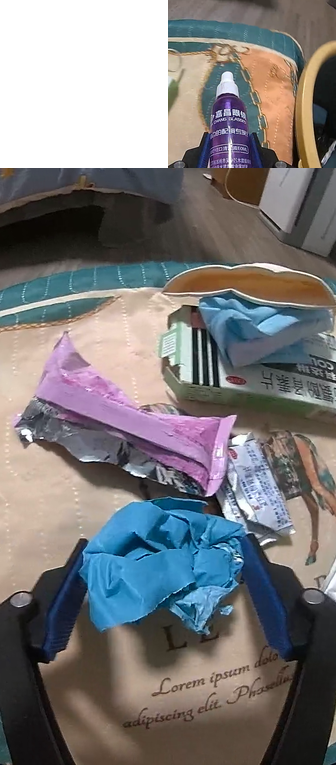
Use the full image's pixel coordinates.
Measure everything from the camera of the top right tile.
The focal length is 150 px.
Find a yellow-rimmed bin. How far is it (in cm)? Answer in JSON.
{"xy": [302, 98], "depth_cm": 13.9}
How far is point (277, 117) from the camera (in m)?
0.16
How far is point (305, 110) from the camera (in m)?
0.13
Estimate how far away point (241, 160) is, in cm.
9.1
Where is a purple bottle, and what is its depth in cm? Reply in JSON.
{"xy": [231, 144], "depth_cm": 9.5}
